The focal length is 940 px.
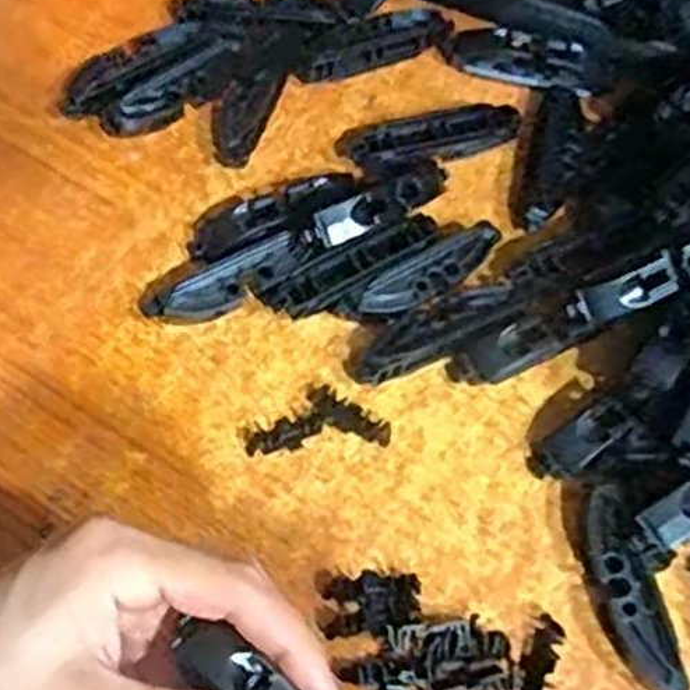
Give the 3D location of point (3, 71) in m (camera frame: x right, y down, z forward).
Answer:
(-0.162, -0.130, 0.427)

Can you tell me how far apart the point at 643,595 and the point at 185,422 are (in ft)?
0.59

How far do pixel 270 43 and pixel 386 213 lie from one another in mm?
110

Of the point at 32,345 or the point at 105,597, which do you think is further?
the point at 32,345

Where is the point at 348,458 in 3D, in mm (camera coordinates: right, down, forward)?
(0, 45, 378)

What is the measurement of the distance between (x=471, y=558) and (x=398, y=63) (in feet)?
0.79

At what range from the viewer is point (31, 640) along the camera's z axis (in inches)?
8.86

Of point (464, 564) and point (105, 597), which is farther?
point (464, 564)

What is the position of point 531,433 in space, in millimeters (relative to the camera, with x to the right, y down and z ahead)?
(74, 36, 398)

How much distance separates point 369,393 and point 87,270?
0.426 ft

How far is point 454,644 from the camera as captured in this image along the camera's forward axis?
345mm

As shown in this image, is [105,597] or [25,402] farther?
[25,402]

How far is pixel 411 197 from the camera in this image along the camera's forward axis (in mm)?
414

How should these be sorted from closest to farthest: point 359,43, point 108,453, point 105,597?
point 105,597
point 108,453
point 359,43

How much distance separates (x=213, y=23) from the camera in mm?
440

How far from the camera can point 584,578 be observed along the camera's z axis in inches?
14.84

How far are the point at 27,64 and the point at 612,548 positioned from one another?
332mm

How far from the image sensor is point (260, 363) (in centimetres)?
38.8

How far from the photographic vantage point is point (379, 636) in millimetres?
348

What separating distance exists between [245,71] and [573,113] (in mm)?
157

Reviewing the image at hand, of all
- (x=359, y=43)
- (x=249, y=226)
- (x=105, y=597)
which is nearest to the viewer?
(x=105, y=597)

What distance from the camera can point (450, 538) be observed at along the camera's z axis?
37.2 cm

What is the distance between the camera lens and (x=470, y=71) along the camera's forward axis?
474 millimetres
